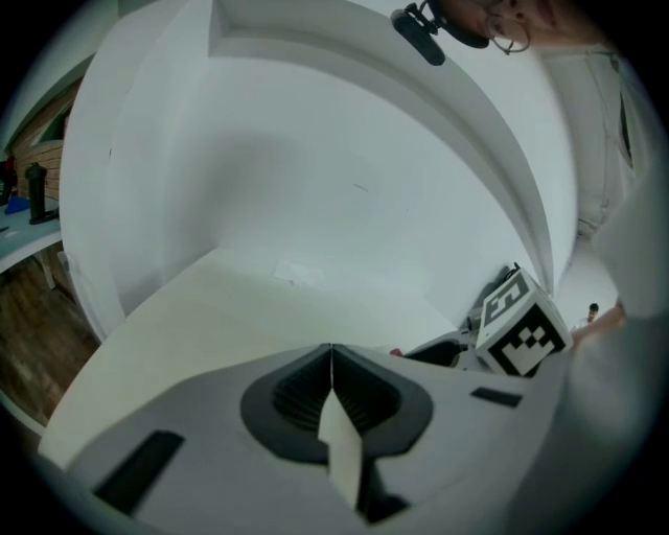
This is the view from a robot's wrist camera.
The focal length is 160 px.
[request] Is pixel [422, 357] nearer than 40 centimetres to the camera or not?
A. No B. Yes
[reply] B
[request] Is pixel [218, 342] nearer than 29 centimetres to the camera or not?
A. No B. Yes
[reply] B
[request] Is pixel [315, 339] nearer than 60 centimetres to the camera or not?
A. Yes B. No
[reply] A
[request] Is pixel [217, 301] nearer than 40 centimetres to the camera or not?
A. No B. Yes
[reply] B
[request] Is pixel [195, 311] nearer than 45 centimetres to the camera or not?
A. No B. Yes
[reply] B
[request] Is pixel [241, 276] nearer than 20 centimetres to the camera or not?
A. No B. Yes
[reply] A
